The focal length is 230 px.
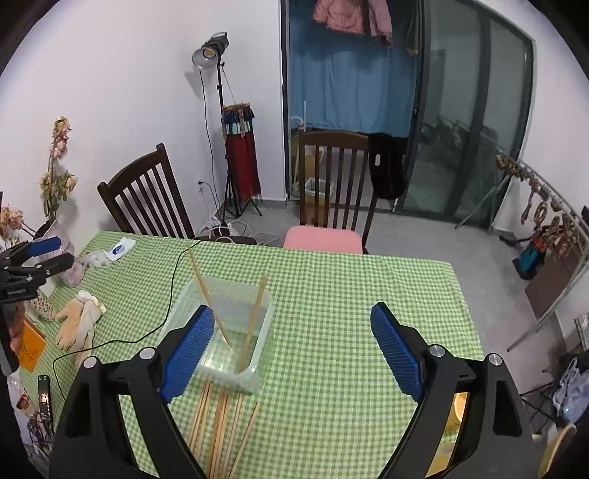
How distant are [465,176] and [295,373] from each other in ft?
7.466

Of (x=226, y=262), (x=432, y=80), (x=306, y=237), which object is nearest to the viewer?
(x=226, y=262)

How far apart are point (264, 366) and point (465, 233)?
238.5 centimetres

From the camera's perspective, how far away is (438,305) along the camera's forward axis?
0.478m

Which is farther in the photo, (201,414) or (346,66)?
(346,66)

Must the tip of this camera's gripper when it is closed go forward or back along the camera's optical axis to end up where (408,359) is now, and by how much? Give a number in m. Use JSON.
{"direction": "back", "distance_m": 0.058}

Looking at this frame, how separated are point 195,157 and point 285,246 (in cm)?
103.5

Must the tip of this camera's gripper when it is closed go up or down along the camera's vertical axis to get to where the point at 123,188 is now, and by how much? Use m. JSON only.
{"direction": "up", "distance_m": 0.259}

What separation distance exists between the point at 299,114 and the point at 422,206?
6.267 ft

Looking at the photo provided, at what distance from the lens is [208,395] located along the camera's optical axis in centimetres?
34.3

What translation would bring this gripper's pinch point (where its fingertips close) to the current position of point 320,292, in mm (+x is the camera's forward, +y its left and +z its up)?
(405, -67, -79)

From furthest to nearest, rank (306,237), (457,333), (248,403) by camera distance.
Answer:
1. (306,237)
2. (457,333)
3. (248,403)

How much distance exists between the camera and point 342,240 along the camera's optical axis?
1050mm

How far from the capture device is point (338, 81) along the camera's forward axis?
2.263m

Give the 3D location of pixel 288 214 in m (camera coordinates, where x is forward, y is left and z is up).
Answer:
(2.070, 0.042, 0.271)

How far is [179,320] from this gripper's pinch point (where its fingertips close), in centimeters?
26.9

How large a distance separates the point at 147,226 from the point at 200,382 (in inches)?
30.78

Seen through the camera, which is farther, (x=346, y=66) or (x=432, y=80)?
(x=346, y=66)

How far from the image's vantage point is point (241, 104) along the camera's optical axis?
1380mm

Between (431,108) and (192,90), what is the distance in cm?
188.1

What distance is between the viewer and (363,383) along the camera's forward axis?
36.2cm

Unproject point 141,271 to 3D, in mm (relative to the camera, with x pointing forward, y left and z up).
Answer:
(582, 462, -82)

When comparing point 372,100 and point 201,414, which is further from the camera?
point 372,100

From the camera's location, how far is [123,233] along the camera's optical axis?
28.24 inches

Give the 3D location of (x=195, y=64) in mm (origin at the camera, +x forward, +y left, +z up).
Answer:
(1033, 637, 1174)

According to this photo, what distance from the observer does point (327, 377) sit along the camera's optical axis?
0.379 m

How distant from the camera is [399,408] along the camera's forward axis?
1.021 ft
